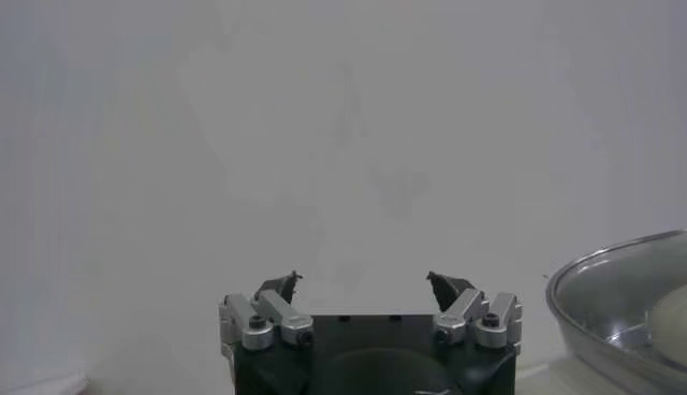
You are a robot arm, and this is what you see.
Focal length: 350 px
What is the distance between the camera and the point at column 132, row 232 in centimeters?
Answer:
about 53.1 centimeters
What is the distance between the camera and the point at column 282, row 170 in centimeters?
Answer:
about 52.9 centimeters
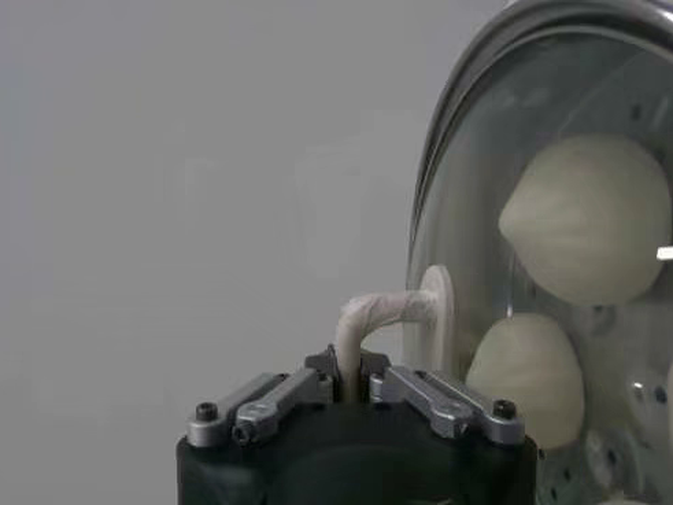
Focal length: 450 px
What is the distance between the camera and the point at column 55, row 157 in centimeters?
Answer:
about 51.6 centimeters
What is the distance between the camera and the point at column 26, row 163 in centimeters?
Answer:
about 51.1 centimeters
